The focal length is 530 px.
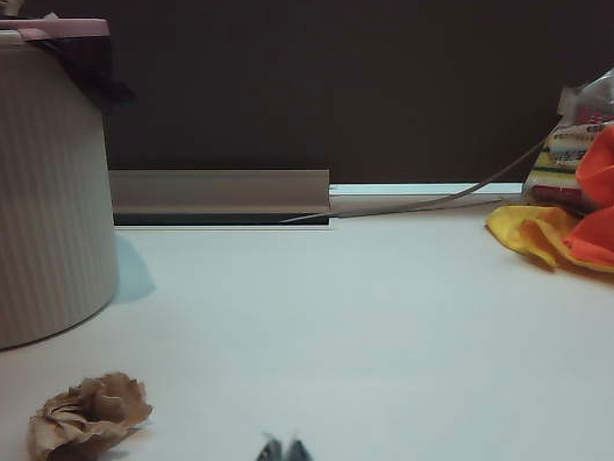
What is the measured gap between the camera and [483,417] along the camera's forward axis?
360mm

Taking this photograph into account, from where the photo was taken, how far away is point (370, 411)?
0.37 m

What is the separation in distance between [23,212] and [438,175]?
0.59 meters

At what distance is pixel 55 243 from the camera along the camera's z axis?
0.46 metres

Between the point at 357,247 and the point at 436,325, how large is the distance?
0.20 m

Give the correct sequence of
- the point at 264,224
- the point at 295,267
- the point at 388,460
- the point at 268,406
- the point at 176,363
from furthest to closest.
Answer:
the point at 264,224 > the point at 295,267 > the point at 176,363 > the point at 268,406 > the point at 388,460

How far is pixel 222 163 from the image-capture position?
830mm

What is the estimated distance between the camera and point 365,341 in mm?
456

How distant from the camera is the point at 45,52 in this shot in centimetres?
40.1

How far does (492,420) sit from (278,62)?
1.910 ft

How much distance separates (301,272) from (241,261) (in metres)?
0.08

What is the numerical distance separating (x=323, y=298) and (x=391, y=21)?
43.2 cm

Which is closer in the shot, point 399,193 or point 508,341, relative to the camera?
point 508,341

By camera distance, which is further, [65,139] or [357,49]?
[357,49]

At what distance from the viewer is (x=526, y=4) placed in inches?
28.88

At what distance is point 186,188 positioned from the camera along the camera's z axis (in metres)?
0.82

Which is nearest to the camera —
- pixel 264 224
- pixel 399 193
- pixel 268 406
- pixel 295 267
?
pixel 268 406

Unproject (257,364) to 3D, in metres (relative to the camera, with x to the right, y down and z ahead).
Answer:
(-0.040, 0.110, 0.431)

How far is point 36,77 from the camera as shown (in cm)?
40.3

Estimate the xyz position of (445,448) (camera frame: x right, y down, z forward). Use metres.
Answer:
(0.090, 0.141, 0.335)

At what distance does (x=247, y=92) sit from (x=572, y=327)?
0.54m

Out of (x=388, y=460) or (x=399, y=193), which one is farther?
(x=399, y=193)

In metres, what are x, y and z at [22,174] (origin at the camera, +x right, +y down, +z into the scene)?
(-0.219, -0.043, 0.422)
